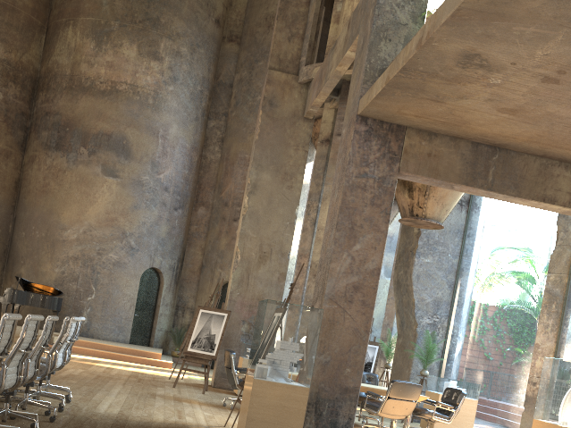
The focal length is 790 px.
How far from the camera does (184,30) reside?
23.4 metres

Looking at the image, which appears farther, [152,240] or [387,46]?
[152,240]

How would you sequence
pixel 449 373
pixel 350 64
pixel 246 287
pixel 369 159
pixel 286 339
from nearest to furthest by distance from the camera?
pixel 369 159, pixel 350 64, pixel 246 287, pixel 449 373, pixel 286 339

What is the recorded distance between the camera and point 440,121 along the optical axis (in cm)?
899

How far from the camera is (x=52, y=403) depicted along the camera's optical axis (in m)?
8.73

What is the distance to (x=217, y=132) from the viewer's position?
976 inches

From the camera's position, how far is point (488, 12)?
6264 millimetres

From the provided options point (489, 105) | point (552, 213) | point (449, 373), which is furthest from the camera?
point (449, 373)

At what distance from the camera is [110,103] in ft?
73.6

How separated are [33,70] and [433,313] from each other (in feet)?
47.1

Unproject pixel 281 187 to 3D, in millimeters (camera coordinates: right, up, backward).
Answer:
(-70, 518, -16211)

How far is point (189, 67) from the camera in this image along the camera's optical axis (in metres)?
23.6

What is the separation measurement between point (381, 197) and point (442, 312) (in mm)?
7263

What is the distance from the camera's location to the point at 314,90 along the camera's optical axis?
15.5m

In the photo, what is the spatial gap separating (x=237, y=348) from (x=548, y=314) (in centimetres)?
601

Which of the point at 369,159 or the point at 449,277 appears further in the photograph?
the point at 449,277

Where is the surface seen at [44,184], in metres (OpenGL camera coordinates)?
(-6.70, 0.78, -22.41)

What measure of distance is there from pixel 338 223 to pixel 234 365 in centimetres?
351

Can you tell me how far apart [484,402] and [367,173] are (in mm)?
25101

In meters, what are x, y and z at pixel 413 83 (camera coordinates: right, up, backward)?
(1.25, 1.25, -8.01)

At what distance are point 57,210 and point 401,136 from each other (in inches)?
583

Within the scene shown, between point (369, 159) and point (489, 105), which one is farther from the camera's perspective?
point (369, 159)

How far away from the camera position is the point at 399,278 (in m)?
16.6
